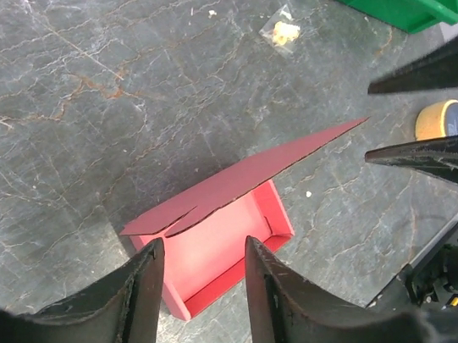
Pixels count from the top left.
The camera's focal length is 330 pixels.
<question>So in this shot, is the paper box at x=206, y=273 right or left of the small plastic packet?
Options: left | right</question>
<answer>left</answer>
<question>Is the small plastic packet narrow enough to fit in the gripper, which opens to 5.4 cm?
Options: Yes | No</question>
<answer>Yes</answer>
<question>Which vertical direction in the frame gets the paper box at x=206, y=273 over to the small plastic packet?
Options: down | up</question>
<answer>up</answer>
